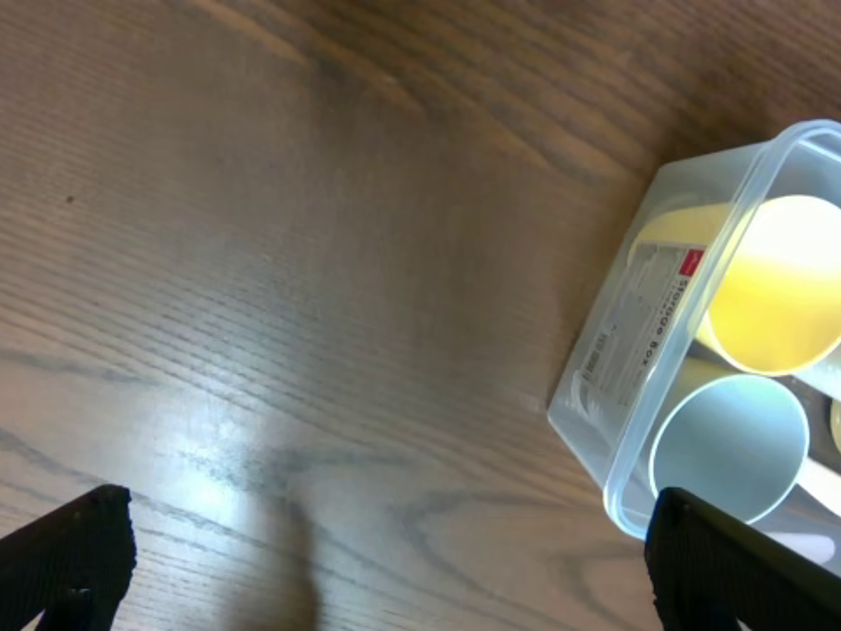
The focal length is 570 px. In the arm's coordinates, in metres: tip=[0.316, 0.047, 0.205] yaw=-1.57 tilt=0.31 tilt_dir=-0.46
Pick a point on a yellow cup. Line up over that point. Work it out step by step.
Yellow cup: at (785, 307)
Where the gripper would land: (324, 306)
Error right in the picture ≈ 0.206 m
Error up in the picture ≈ 0.011 m
Picture right, in the arm's axes = (cos(yaw), sin(yaw)) = (cos(-1.57), sin(-1.57)) = (0.001, -1.000)
Picture up, in the arm's axes = (-sin(yaw), cos(yaw)) = (1.000, 0.001)
Move = error right × picture right + error up × picture up = 0.206 × (0.001, -1.000) + 0.011 × (1.000, 0.001) = (0.011, -0.206) m
Target = tip + move = (0.316, 0.047) + (0.011, -0.206) = (0.327, -0.159) m
Distance to move = √(0.011² + (-0.206)²) = 0.206 m
Lined up to begin with (within 0.02 m)? 0.206 ≥ 0.02, so no
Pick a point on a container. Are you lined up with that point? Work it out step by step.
Container: at (824, 160)
Where the gripper would land: (324, 306)
Error right in the picture ≈ 0.201 m
Error up in the picture ≈ 0.075 m
Picture right, in the arm's axes = (cos(yaw), sin(yaw)) = (cos(-1.57), sin(-1.57)) = (0.001, -1.000)
Picture up, in the arm's axes = (-sin(yaw), cos(yaw)) = (1.000, 0.001)
Move = error right × picture right + error up × picture up = 0.201 × (0.001, -1.000) + 0.075 × (1.000, 0.001) = (0.075, -0.201) m
Target = tip + move = (0.316, 0.047) + (0.075, -0.201) = (0.391, -0.154) m
Distance to move = √(0.075² + (-0.201)²) = 0.215 m
Lined up (within 0.02 m)? 0.215 ≥ 0.02, so no
